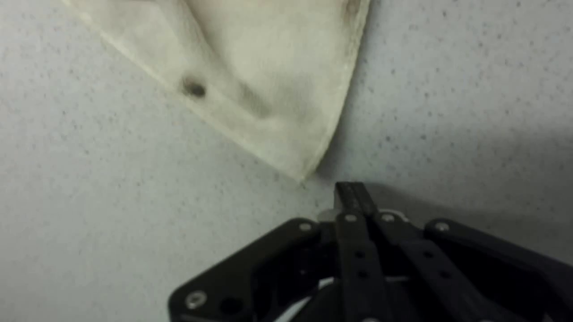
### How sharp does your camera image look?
Slightly blurry and grainy

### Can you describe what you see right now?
A cream-coloured cloth with a dark spot lies on a pale speckled surface, with my black gripper in front of it.

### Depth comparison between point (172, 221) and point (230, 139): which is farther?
point (172, 221)

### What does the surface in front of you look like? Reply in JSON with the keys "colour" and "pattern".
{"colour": "light grey", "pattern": "speckled"}

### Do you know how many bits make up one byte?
Eight bits

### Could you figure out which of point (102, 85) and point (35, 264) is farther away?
point (35, 264)

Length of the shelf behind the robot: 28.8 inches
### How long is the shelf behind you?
The shelf behind me is 28.8 inches long.

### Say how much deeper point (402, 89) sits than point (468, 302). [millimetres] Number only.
84

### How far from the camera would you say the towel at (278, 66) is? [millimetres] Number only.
167

